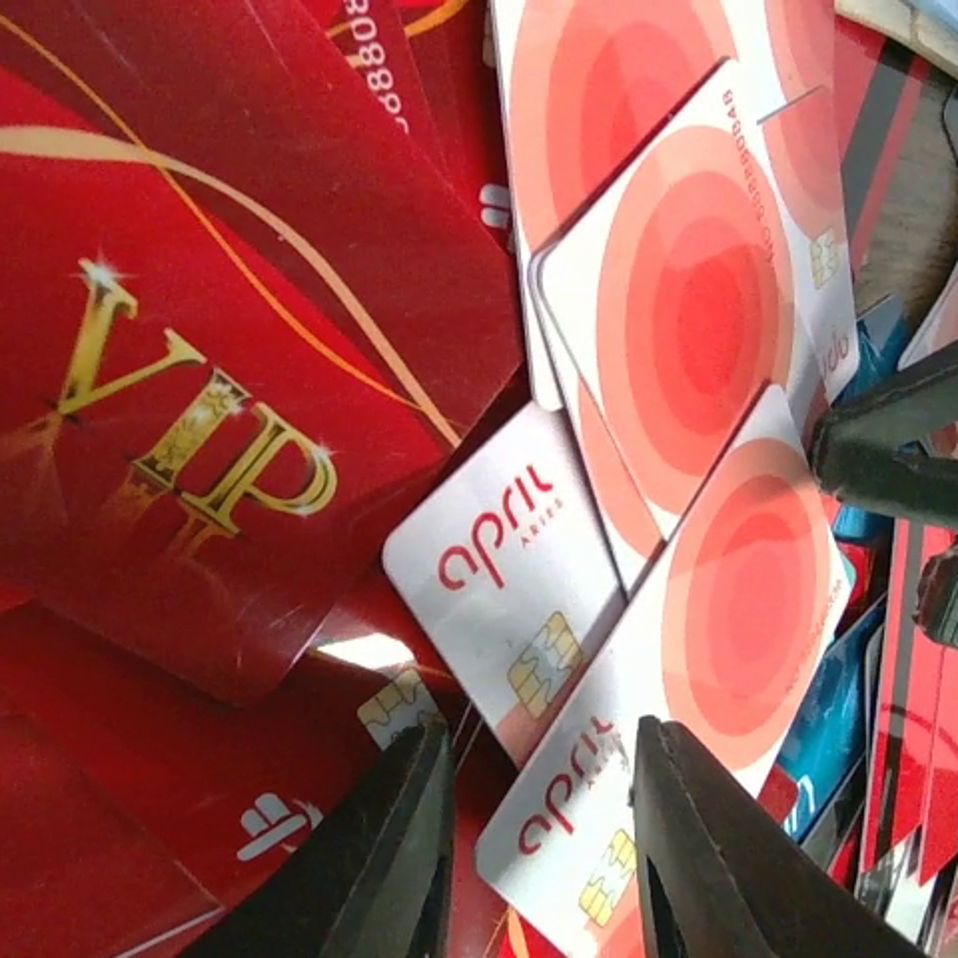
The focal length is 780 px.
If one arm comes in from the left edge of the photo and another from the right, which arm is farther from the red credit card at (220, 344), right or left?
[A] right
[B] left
A
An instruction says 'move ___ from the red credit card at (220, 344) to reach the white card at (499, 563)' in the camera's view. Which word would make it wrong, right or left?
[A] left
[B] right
A
